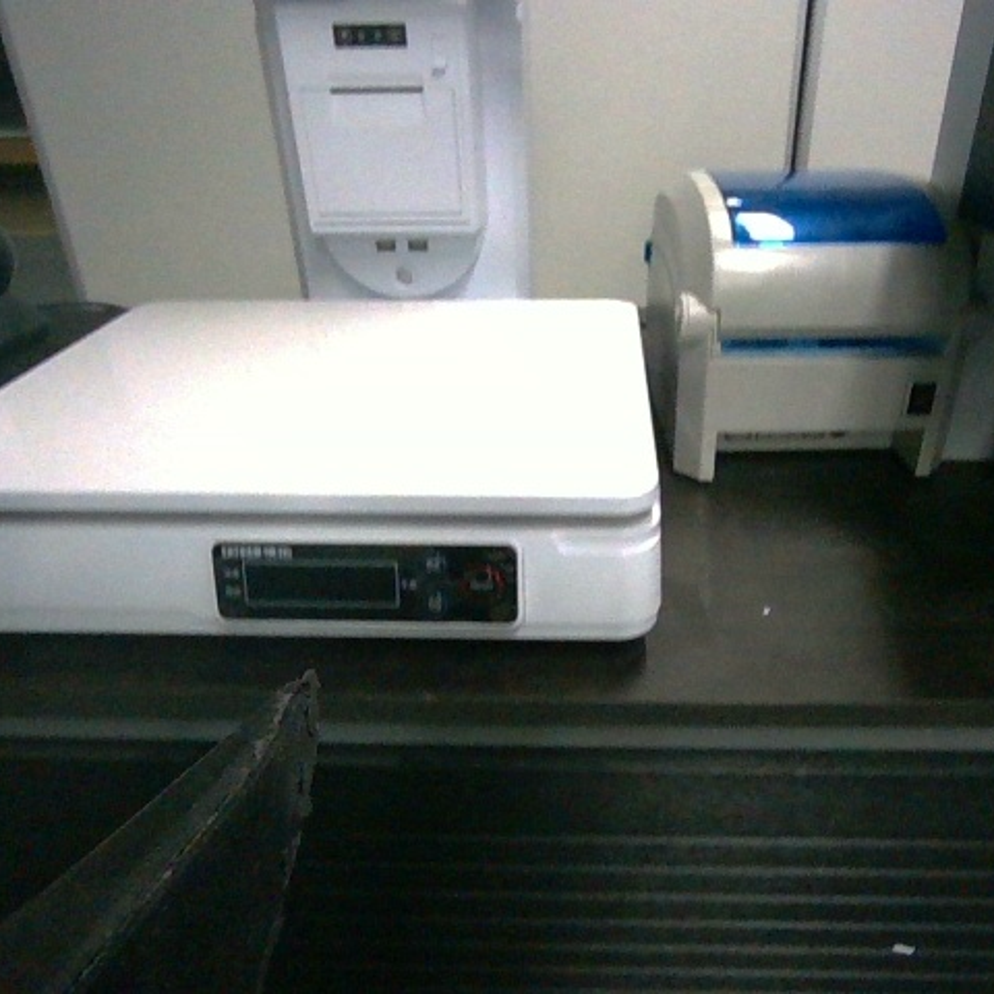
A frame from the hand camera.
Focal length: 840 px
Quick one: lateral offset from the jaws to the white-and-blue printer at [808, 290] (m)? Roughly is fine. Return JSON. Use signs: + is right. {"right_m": 0.12}
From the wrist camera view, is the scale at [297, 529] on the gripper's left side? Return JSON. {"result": true}
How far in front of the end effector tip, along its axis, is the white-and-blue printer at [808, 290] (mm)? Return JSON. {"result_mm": 405}
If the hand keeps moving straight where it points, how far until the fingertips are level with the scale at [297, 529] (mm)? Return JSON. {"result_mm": 225}
